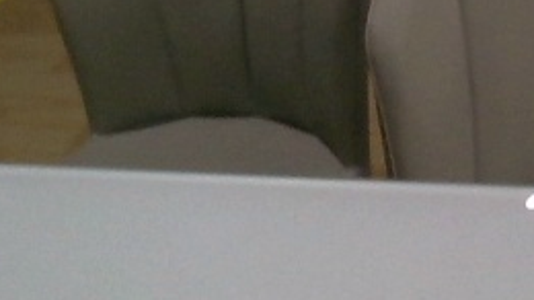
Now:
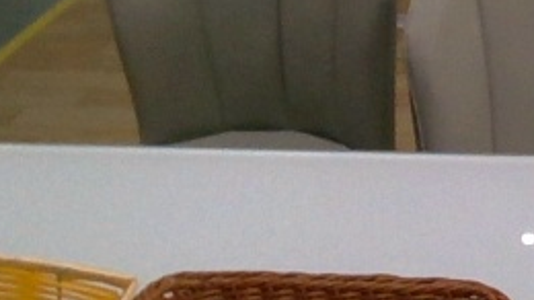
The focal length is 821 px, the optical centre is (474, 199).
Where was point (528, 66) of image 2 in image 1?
[516, 60]
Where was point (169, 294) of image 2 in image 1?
out of view
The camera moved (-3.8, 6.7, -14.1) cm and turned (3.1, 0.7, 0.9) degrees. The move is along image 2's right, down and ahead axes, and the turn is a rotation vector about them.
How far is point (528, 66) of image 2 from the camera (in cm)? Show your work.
Same point in image 1: (516, 60)
Lens distortion: small
Corrected for the turn = (516, 60) rotated by (-3.1, -0.7, -0.9) degrees = (504, 105)
Parallax in y = 105 - 66 = 39 px
Pixels from centre = 105 - 199 = -94 px
Depth = (focal length · move down - pixels from centre · move ahead) / parallax = (821 · 6.7 - (-94) · (-14.1)) / 39 = (5500.7 - 1325.4) / 39 = 4175.3 / 39 = 107.1 cm
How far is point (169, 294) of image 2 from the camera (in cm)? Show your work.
Same point in image 1: out of view, so can't triangulate
Depth by eye ≈ 54.3 cm
